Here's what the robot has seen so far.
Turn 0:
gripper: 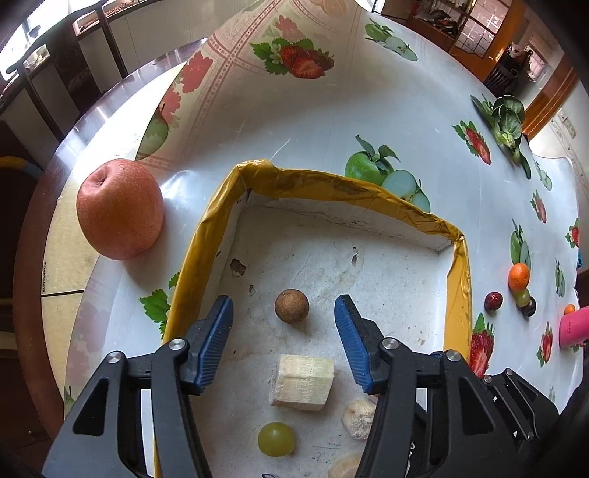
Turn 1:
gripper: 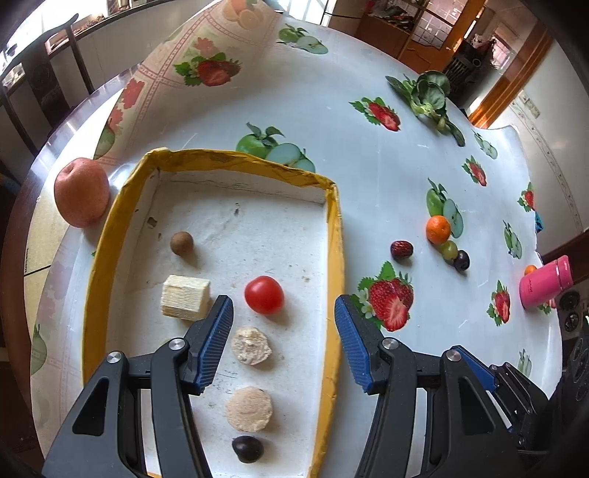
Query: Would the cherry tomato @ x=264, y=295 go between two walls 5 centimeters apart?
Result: yep
